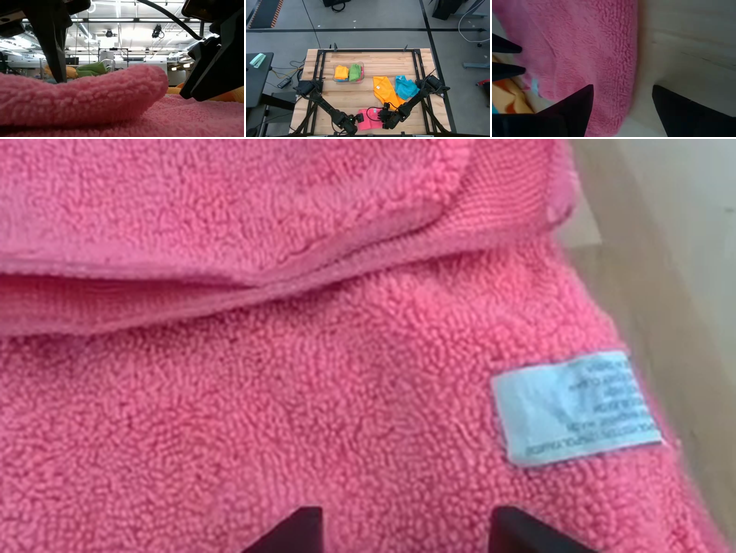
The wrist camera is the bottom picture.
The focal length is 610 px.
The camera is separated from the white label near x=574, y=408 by 114 millimeters.
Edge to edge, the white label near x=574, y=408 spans 19 millimeters.
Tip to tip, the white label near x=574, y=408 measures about 28 millimeters.
